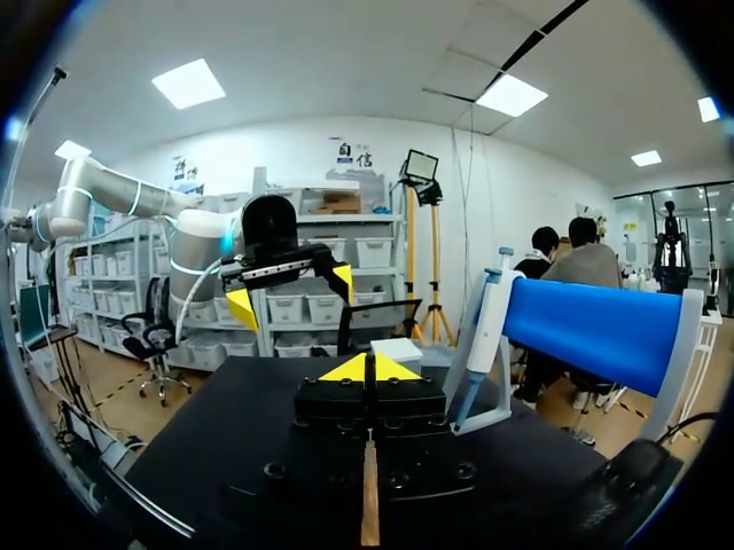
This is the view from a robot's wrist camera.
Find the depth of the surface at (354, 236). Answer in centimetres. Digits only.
229.4
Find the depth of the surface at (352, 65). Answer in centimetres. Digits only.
148.1
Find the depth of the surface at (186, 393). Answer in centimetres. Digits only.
133.8
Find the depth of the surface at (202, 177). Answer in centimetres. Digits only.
207.4
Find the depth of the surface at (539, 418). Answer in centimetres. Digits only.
29.4
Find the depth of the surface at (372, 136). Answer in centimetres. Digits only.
236.3
